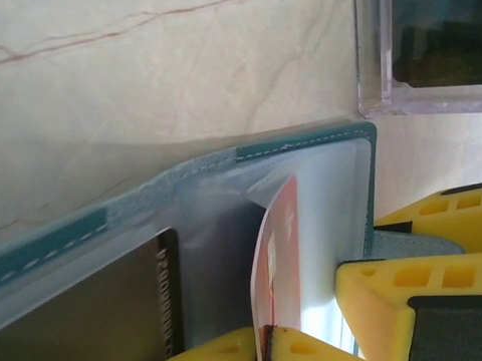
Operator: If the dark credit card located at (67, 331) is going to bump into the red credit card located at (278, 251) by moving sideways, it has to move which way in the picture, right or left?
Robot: right
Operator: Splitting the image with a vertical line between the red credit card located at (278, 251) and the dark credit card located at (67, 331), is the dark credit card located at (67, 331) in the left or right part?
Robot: left
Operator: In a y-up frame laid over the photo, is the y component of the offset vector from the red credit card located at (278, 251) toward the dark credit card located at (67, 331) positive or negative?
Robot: negative
